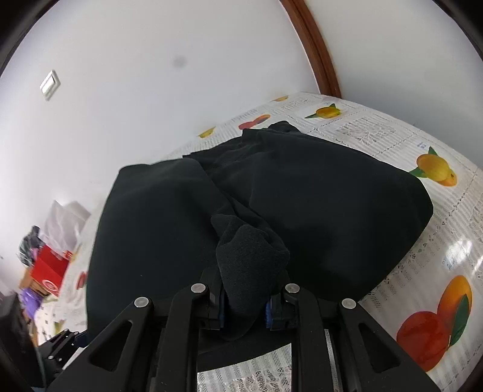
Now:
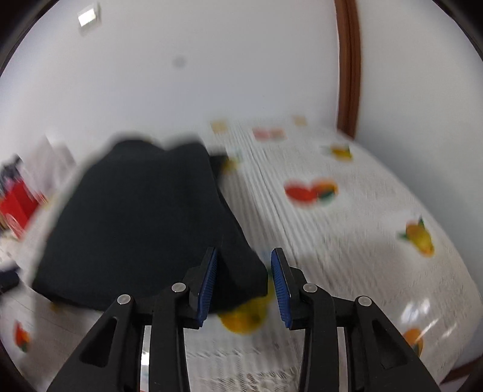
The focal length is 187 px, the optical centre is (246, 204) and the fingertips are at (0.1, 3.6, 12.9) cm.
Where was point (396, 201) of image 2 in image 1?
[398, 137]
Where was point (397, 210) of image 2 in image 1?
[401, 146]
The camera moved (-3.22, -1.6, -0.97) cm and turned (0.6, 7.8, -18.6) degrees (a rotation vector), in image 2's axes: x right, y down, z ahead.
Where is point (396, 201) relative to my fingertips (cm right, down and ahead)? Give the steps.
Match in image 1: (398, 137)
Lens distortion: too large to triangulate
Depth by eye ~ 21.9 cm
Right of the camera ~ 23.3 cm
Down from the camera ~ -0.5 cm
From the fingertips = (right, down, depth) - fingertips = (23.3, -0.5, 21.9) - (0.1, 3.6, 12.9) = (23.2, -4.1, 9.0) cm
Between the fingers? no
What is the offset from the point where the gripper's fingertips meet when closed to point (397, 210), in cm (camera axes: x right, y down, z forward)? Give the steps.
Match in image 1: (401, 146)
Lens distortion: too large to triangulate
Depth by eye ~ 20.4 cm
Right of the camera ~ 21.8 cm
Down from the camera ~ 0.8 cm
From the fingertips = (right, down, depth) - fingertips = (21.8, 0.8, 20.4) - (0.1, 3.6, 12.9) = (21.7, -2.8, 7.5) cm
Between the fingers? no
